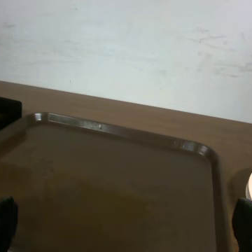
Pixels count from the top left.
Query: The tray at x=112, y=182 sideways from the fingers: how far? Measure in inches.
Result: 0.8 to the left
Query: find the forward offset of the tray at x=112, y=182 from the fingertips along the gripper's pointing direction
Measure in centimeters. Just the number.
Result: 21.4
